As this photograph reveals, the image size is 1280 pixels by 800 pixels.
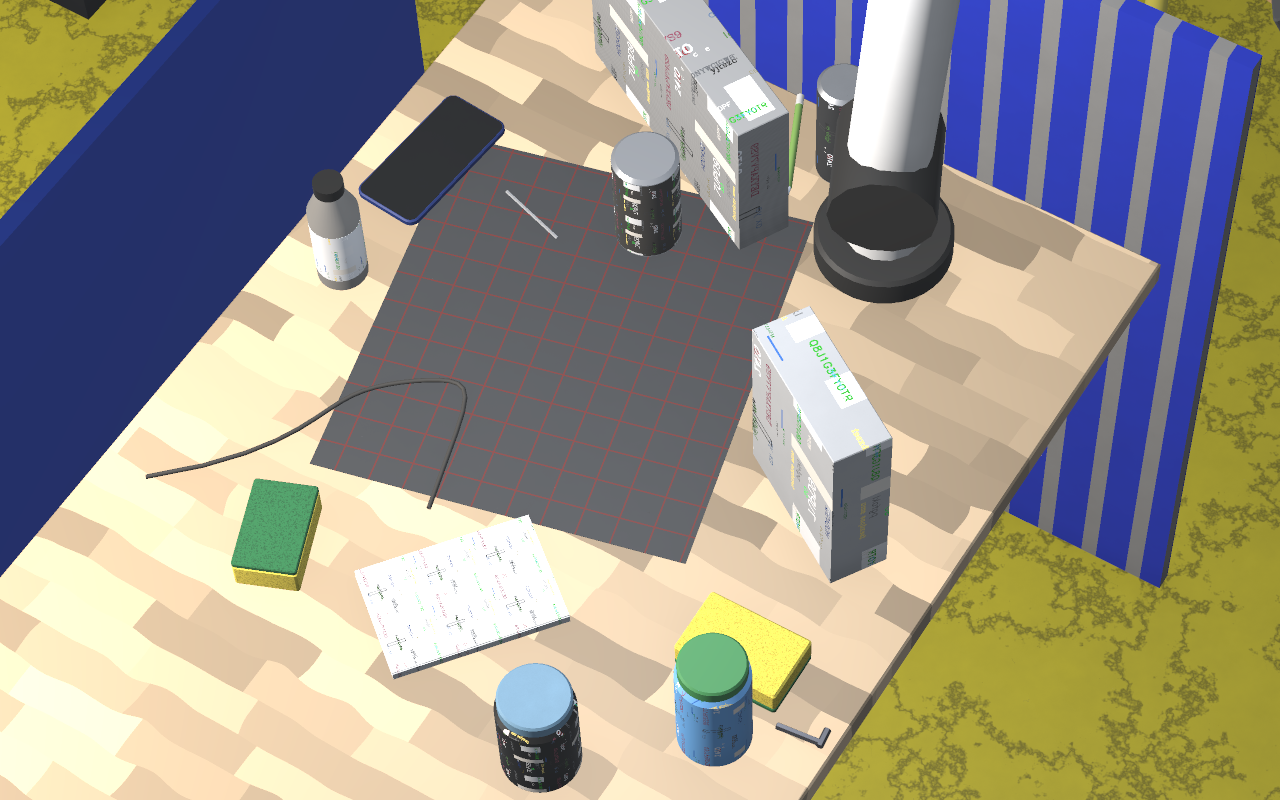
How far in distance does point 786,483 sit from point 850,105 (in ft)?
1.239

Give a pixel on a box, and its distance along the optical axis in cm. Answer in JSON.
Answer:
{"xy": [703, 107], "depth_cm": 331.0}

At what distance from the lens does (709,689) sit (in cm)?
298.2

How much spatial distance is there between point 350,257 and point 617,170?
10.81 inches

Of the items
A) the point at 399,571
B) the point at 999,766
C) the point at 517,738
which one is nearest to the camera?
the point at 517,738

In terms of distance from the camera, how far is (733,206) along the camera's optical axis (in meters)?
3.361

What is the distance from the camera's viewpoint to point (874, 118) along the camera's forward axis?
10.428 feet

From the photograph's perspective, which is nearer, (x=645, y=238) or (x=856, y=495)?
(x=856, y=495)

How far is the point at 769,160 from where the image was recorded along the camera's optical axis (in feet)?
10.868

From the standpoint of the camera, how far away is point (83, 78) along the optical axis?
460.1 cm

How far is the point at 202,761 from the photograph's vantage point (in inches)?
122.38

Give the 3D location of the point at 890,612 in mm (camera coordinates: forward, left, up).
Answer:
(3171, -229, -195)

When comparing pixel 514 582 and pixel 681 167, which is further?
pixel 681 167

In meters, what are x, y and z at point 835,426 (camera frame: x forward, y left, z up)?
(3.040, -0.172, -0.023)

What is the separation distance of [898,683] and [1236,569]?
1.423 feet

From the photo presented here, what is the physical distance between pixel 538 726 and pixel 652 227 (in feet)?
1.947

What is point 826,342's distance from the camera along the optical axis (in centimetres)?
309.1

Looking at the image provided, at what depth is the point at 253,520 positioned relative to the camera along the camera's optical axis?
3.207m
